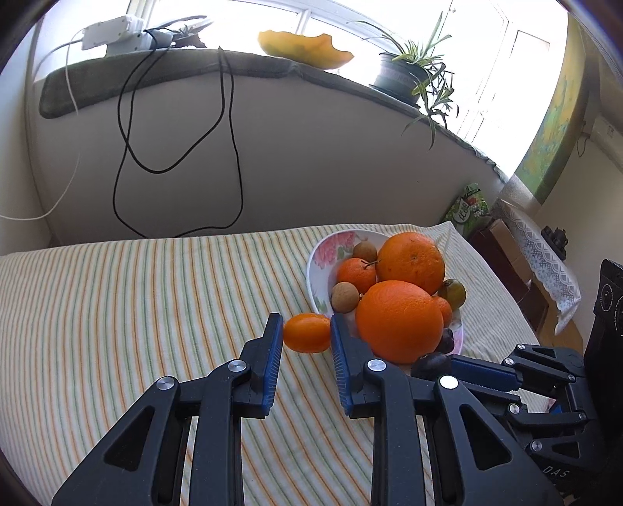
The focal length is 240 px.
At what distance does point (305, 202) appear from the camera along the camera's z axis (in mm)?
508

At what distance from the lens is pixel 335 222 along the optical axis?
0.595 m

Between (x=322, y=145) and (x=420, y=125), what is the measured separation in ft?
0.850

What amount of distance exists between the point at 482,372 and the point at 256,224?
47.1cm

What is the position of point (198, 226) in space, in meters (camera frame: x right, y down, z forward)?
(-0.212, -0.063, 0.431)

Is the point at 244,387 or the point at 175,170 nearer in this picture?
the point at 244,387

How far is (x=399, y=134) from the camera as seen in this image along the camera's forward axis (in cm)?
45.8

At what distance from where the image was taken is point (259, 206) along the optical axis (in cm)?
47.0

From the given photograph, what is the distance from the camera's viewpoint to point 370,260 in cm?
23.5

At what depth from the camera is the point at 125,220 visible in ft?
1.117

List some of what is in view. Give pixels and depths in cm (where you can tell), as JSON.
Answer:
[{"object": "potted plant", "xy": [409, 74]}, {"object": "yellow dish", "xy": [306, 49]}, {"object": "flowered bowl", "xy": [318, 269], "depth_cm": 21.2}, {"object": "small oval orange kumquat", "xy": [307, 334], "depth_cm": 11.8}, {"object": "striped cloth", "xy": [136, 304], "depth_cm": 15.7}]

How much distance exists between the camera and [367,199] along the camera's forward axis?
578 millimetres

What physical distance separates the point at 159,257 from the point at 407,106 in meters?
0.529

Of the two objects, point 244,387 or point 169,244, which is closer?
point 244,387

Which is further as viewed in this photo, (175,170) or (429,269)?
(175,170)

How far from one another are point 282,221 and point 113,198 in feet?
1.165

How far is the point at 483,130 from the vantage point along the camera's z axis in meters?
1.398

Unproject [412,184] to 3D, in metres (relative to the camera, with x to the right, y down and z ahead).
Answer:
(0.296, -0.208, 0.604)
